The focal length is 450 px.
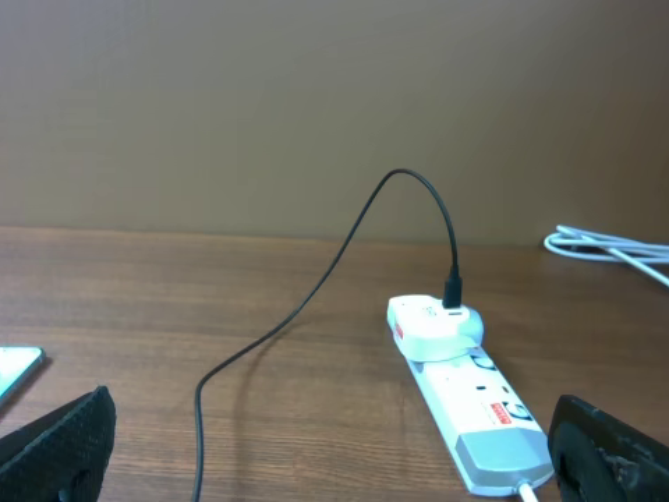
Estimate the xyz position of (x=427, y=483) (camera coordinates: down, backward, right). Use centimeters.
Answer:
(15.2, -29.5, 6.1)

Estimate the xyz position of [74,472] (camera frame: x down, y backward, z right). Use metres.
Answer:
(0.040, -0.081, -0.047)

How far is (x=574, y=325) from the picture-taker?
1.543 feet

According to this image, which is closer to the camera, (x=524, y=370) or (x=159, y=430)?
(x=159, y=430)

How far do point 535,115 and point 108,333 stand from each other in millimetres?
553

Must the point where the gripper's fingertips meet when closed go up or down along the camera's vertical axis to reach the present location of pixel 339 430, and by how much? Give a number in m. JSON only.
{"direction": "down", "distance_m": 0.097}

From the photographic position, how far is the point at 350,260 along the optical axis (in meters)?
0.587

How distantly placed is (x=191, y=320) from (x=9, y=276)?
24.2cm

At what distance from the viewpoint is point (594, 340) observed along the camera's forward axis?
1.472ft

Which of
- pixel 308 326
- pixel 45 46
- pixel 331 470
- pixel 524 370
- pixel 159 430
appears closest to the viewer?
pixel 331 470

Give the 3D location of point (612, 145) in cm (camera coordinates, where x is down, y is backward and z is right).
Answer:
(-13.8, -58.9, 36.4)

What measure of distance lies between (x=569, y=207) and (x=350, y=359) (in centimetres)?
41.3

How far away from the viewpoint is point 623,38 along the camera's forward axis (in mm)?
533

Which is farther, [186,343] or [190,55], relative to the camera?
[190,55]

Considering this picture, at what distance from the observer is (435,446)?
0.321 meters

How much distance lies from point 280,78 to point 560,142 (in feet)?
1.216

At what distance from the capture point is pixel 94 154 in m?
0.601

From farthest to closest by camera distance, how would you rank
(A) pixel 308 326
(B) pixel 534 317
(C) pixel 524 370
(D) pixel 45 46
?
(D) pixel 45 46 → (B) pixel 534 317 → (A) pixel 308 326 → (C) pixel 524 370

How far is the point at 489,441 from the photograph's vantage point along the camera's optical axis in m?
0.298

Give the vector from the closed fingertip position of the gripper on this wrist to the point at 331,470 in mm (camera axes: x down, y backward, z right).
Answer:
(112, -206, -2)

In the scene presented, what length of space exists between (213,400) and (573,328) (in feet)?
1.190

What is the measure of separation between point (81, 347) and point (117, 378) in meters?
0.062

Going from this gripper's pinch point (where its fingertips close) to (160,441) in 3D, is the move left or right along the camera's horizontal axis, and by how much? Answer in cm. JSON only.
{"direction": "left", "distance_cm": 12.1}

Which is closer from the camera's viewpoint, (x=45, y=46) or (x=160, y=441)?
(x=160, y=441)

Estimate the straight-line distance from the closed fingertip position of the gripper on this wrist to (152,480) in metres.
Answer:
0.251

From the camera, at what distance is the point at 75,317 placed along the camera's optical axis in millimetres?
447

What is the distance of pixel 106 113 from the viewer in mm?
578
